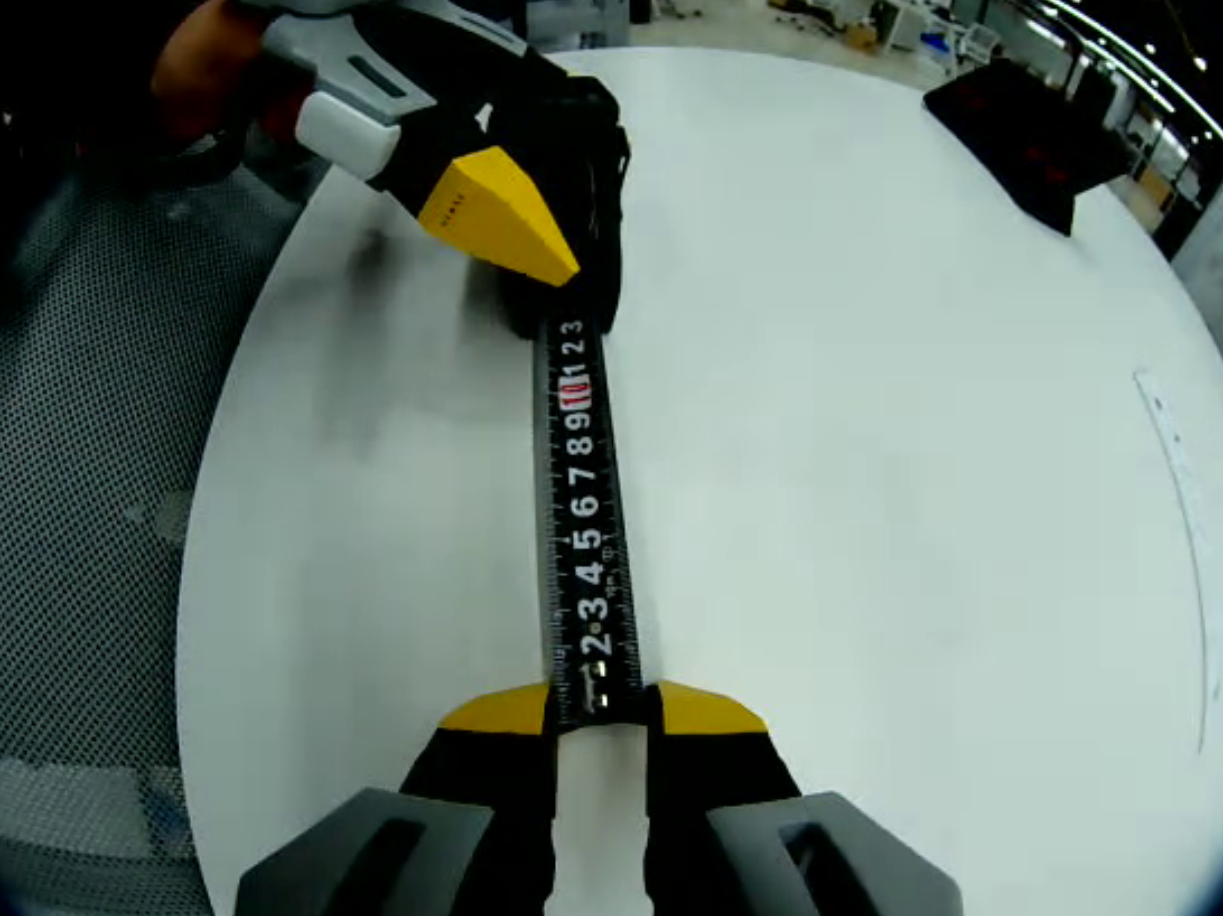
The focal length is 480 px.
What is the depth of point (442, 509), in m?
0.154
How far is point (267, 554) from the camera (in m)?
0.147
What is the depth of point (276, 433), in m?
0.172
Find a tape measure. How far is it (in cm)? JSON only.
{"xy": [585, 574], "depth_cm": 11.7}
